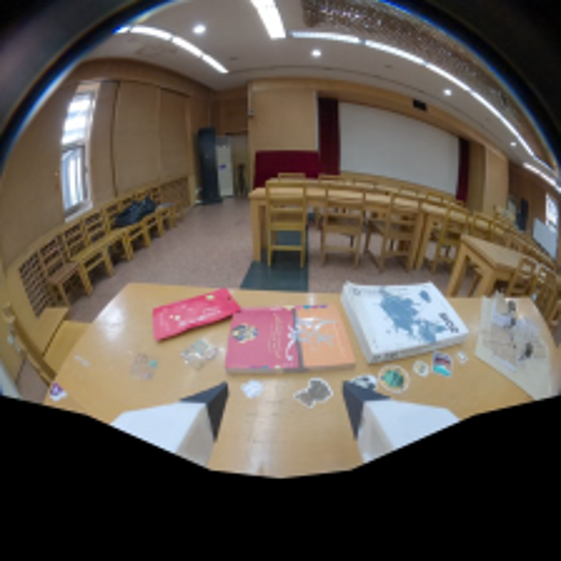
Q: Distance from point (276, 304) to the thick white book located at (404, 319)?
A: about 12.1 in
Q: I'd like to know which is nearer the camera: point (311, 364) or point (422, 296).
A: point (311, 364)
Q: How far apart, point to point, are the flat red folder located at (194, 314) and point (239, 401)?
A: about 9.7 in
Q: does point (141, 324) sit further than 7.3 in away from the lens
True or false?
A: true
